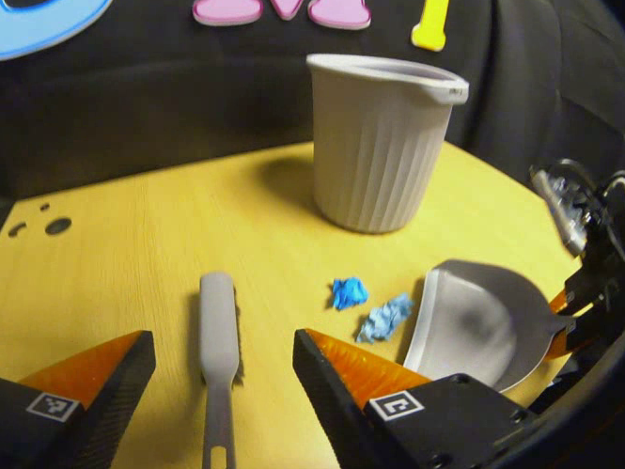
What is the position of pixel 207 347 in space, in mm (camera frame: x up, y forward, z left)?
(-101, 207, 74)

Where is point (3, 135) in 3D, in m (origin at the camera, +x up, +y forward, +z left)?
(0.151, 0.230, 0.424)

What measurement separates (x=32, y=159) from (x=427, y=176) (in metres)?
0.57

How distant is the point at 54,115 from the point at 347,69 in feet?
1.29

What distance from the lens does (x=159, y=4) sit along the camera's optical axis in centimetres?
24.1

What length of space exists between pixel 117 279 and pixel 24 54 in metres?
0.36

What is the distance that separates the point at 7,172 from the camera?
272 millimetres

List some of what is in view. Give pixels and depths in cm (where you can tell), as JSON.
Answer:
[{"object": "grey small broom", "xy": [219, 336], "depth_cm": 21.6}, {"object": "white ribbed garbage bin", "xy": [379, 143], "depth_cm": 31.1}, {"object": "scraps", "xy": [385, 316], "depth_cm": 29.4}, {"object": "dustpan", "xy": [474, 321]}, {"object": "yellow table", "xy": [130, 260], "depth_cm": 31.9}]

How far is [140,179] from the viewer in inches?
18.00

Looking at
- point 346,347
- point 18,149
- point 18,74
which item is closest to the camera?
point 346,347

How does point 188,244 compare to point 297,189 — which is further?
point 297,189

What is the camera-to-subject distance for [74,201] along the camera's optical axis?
0.39 meters

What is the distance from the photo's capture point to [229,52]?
352 mm

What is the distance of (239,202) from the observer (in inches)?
17.05

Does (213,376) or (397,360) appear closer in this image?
(213,376)

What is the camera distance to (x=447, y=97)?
0.27 metres

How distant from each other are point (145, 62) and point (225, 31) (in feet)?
0.42

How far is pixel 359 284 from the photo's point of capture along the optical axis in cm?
32.3
